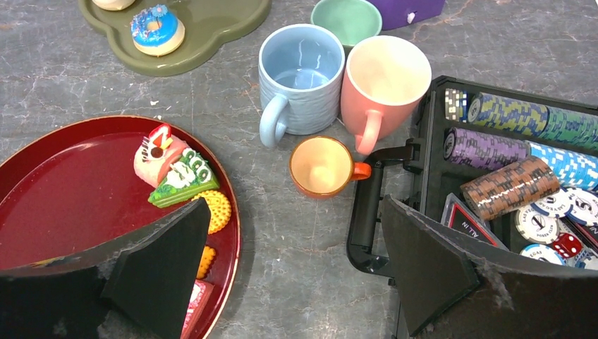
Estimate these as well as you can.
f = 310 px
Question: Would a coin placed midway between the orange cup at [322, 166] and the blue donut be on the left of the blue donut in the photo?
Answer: no

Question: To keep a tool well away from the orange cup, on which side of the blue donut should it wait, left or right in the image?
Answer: left

